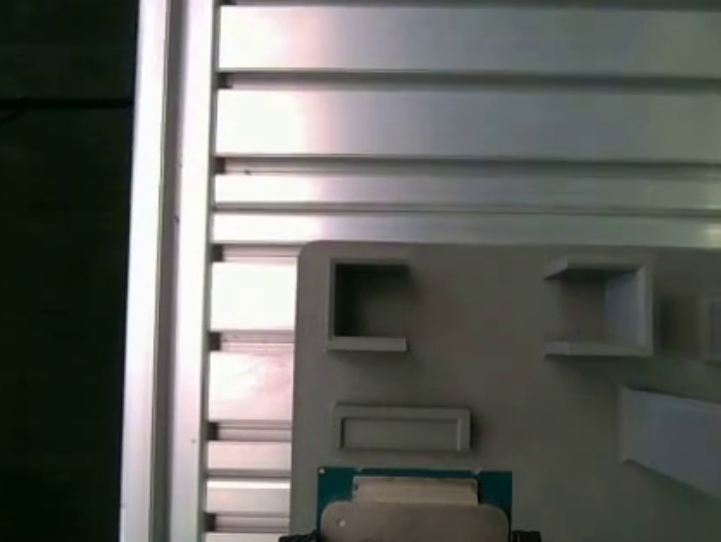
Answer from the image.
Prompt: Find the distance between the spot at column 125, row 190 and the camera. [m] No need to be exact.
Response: 1.18

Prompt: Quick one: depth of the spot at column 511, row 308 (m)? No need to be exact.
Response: 0.30

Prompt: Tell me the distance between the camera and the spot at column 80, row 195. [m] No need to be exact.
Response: 1.18

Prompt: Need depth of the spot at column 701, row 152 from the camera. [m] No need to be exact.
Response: 0.31

